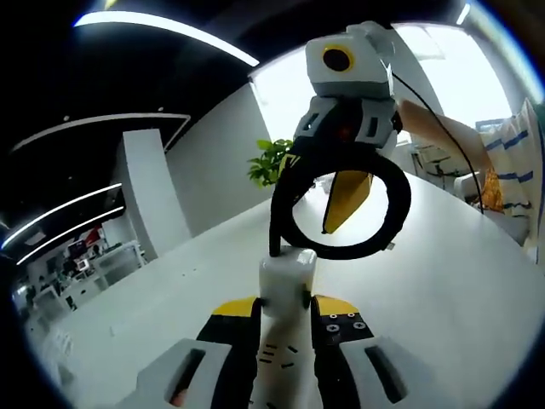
<question>the camera and the surface at (x=337, y=282) less than 0.09 m apart?</question>
<answer>No</answer>
<question>Tell me if the green plant at (x=271, y=162) is nearer to the camera than 0.4 m.</question>
<answer>No</answer>
<question>is the white power strip at (x=286, y=277) further away than 0.05 m from cam</question>
<answer>Yes</answer>
<question>Please report the distance between the lens and the surface at (x=208, y=197). Give it in m. Leave out the unit.</question>
<answer>3.09</answer>
